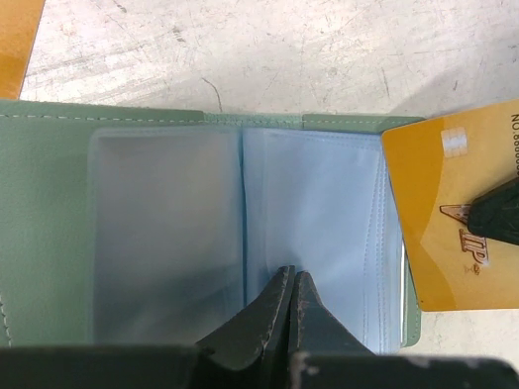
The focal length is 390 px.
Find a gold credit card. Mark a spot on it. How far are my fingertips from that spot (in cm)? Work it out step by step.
Where the fingertips would meet: at (293, 278), depth ≈ 14.9 cm
Gold credit card: at (444, 160), depth ≈ 14.8 cm
Ahead = object depth - fingertip depth = 14.8 - 14.9 = -0.1 cm
Right of the fingertips ≈ 5.7 cm
Down from the fingertips ≈ -4.5 cm
Straight-line distance = √(ahead² + right² + down²) = √((-0.1)² + 5.7² + (-4.5)²) = 7.3 cm
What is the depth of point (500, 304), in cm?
16.1
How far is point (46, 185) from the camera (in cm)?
11.8
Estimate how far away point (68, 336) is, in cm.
12.8
